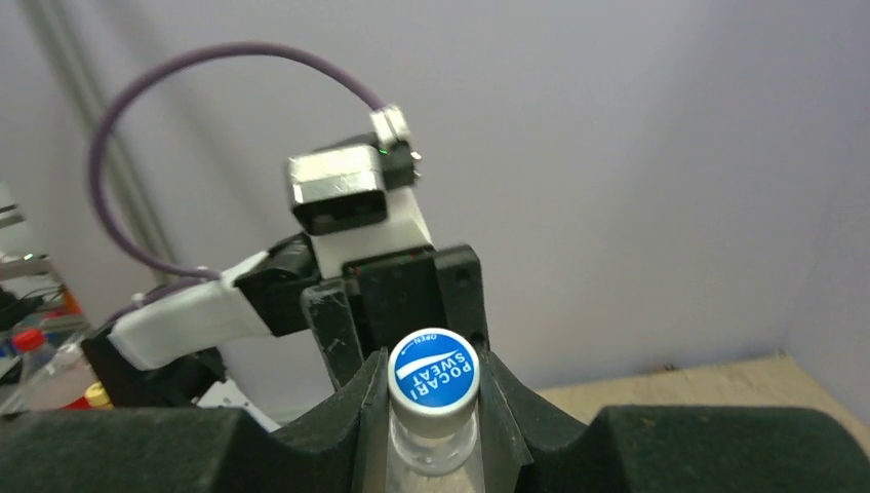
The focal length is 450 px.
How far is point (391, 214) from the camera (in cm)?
22.6
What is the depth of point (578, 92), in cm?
60.8
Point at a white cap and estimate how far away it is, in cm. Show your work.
Location: (433, 369)
Edge pixels: (433, 328), (433, 437)
Span in pixels = 437 − 328 = 109 px
Actual span ≈ 2.9 cm
Depth = focal length × actual span / span in pixels = 450 × 2.9 / 109 = 12.0 cm
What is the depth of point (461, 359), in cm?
12.1
